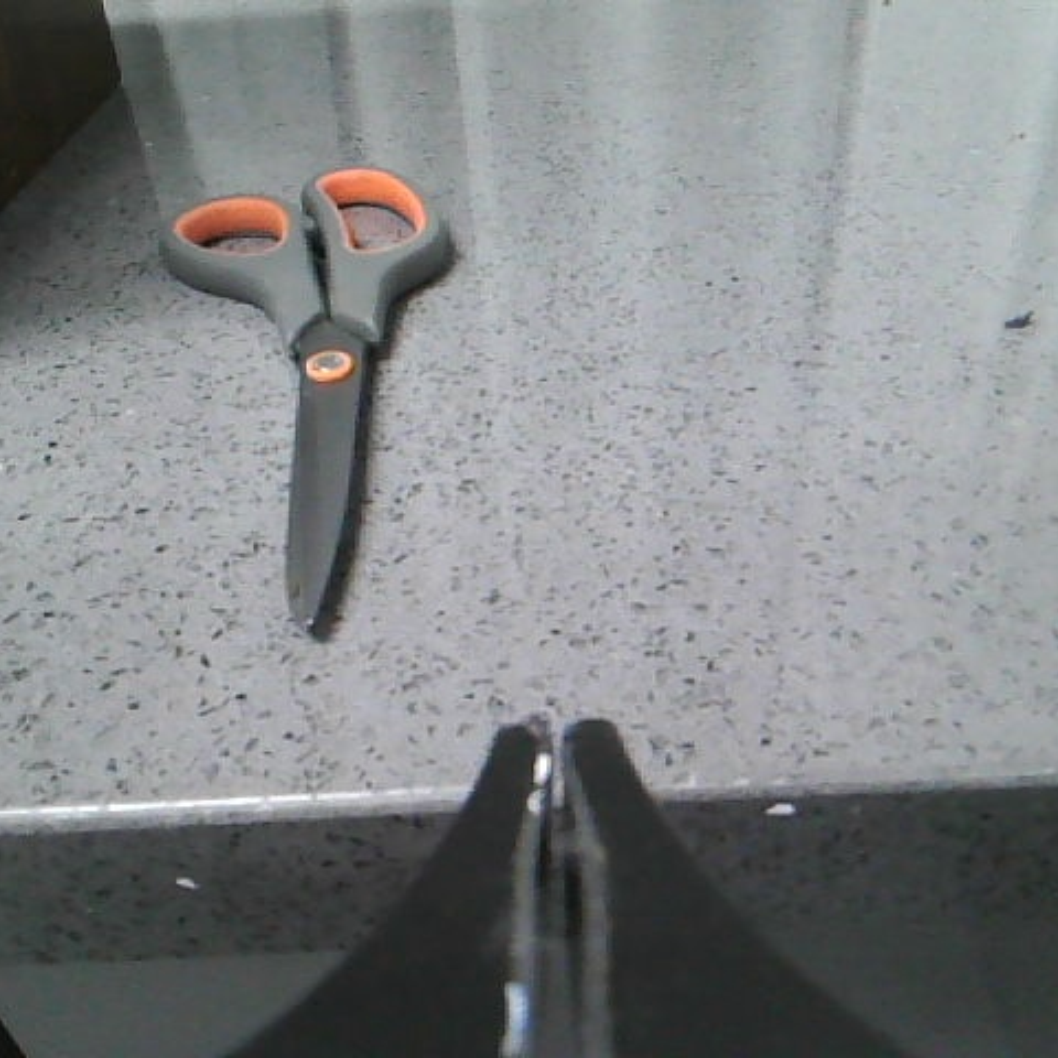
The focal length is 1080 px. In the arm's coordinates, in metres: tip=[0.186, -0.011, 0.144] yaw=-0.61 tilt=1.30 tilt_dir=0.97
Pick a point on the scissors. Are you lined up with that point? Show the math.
Scissors: pixel (316, 309)
Spot straight below the gripper: (579, 987)
Error right in the picture ≈ -0.058 m
Error up in the picture ≈ 0.173 m
Picture right, in the arm's axes = (cos(yaw), sin(yaw)) = (cos(-0.61), sin(-0.61)) = (0.820, -0.573)
Picture up, in the arm's axes = (-sin(yaw), cos(yaw)) = (0.573, 0.820)
Move = error right × picture right + error up × picture up = -0.058 × (0.820, -0.573) + 0.173 × (0.573, 0.820) = (0.052, 0.175) m
Target = tip + move = (0.186, -0.011) + (0.052, 0.175) = (0.238, 0.164) m
Length of the move = √(0.052² + 0.175²) = 0.183 m
Lined up (within 0.02 m)? 0.183 ≥ 0.02, so no
